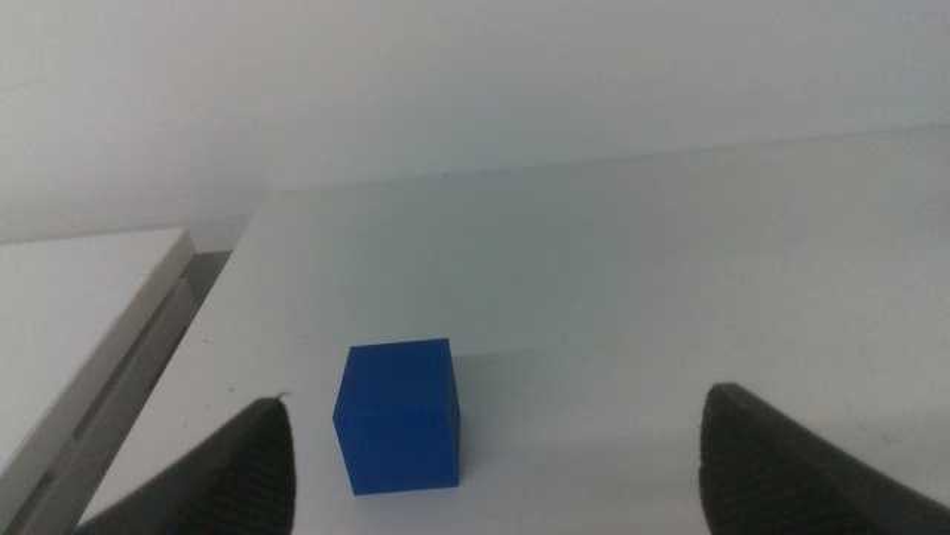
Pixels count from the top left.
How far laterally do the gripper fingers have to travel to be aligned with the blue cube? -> Left by 0.037 metres.
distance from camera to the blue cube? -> Around 0.288 metres.
